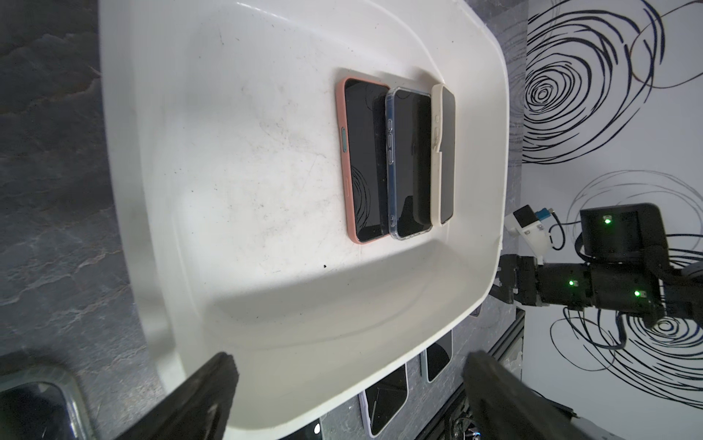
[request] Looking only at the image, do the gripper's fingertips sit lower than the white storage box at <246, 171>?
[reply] Yes.
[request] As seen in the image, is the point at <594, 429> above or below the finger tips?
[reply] Below.
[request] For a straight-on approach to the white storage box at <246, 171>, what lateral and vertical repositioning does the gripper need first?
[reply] Left 0.077 m, then up 0.037 m.
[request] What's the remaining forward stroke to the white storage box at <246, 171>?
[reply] 0.118 m.
